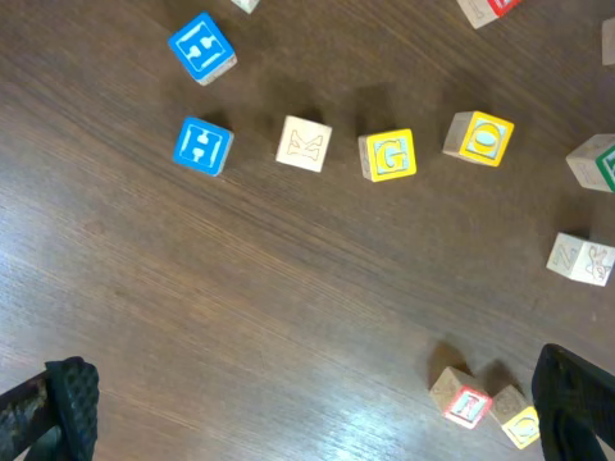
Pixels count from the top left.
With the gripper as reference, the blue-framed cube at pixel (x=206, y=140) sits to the left.
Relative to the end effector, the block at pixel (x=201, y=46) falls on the left.
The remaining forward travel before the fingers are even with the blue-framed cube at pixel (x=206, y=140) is 19 cm.
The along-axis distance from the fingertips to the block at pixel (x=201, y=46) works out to 21 cm.
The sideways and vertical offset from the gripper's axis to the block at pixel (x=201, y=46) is 6 cm left and 6 cm up.
